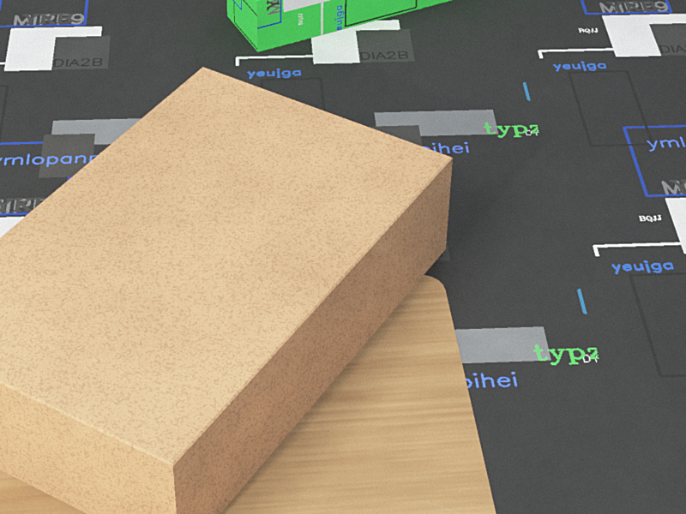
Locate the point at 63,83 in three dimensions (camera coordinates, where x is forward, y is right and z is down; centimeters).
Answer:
(91.3, -15.8, -9.8)

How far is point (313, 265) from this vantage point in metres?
0.708

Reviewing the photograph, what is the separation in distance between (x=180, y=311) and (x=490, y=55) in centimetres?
33.2

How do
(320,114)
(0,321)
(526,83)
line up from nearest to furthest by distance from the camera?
(0,321)
(320,114)
(526,83)

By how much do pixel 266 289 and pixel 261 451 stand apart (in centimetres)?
6.9

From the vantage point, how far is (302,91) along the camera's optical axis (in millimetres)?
911

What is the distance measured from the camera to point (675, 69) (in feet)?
3.062

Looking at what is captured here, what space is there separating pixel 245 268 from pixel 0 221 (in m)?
0.175

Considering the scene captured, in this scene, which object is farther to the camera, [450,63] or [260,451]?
[450,63]

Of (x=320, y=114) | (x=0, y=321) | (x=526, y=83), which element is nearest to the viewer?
(x=0, y=321)

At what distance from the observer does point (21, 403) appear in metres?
0.652

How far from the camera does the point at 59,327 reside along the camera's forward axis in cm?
67.6

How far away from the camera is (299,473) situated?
0.695 meters

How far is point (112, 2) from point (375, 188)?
0.301m

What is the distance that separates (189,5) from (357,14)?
10.3 centimetres

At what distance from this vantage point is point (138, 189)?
74.6 centimetres

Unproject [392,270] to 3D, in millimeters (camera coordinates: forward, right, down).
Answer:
(752, 23, 6)

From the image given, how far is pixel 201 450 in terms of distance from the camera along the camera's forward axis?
0.637 m

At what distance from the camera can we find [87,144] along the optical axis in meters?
0.870

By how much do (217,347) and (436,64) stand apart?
1.056 feet

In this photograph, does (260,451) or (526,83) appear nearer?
(260,451)

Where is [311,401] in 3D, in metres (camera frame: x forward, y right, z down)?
(0.721, -0.014, 0.064)
